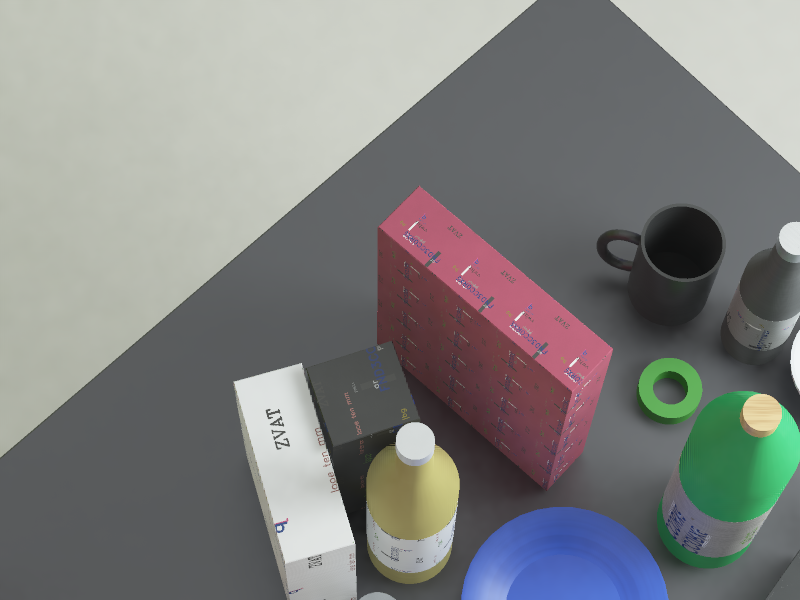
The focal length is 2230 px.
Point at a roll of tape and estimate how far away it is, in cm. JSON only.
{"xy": [677, 374], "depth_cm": 202.7}
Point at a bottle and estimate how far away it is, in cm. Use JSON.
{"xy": [411, 506], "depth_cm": 177.7}
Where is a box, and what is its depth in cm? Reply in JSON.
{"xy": [360, 413], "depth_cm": 180.4}
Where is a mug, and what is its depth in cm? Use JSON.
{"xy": [676, 254], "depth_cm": 208.2}
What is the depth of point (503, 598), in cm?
196.1
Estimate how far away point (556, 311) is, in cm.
176.7
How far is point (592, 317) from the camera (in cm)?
206.3
